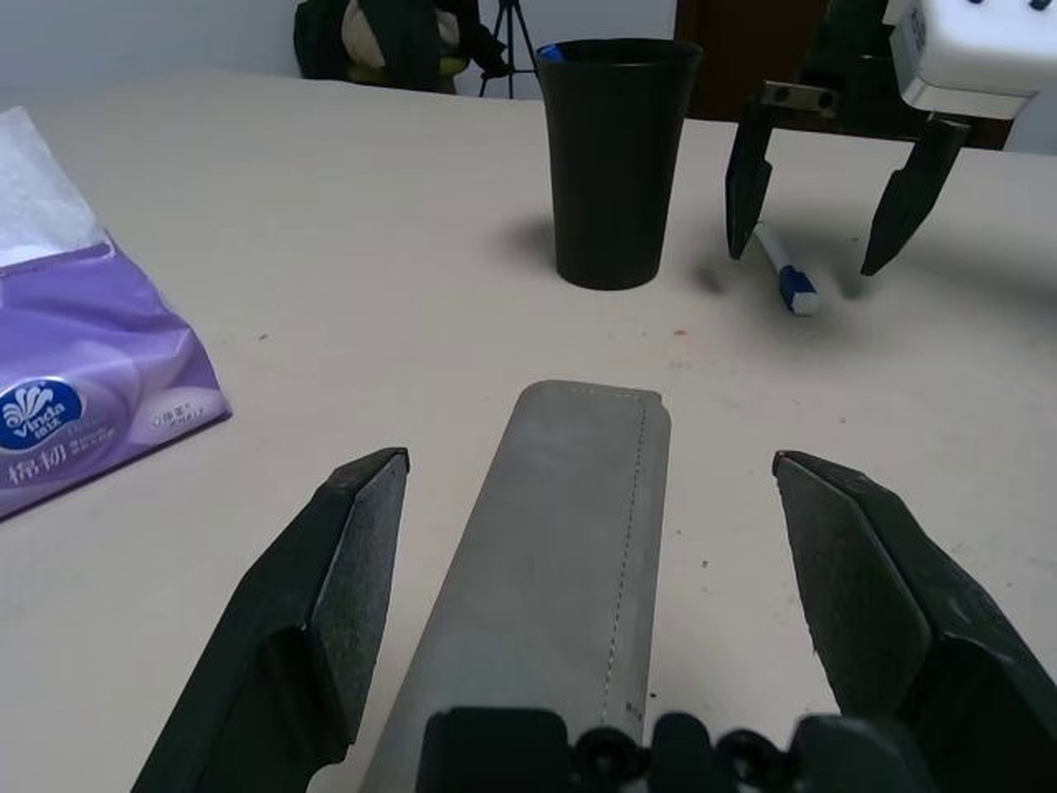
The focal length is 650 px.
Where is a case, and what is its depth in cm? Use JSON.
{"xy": [554, 562], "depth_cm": 18.4}
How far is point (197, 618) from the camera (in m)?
0.20
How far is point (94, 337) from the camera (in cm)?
23.3
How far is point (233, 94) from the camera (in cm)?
85.4
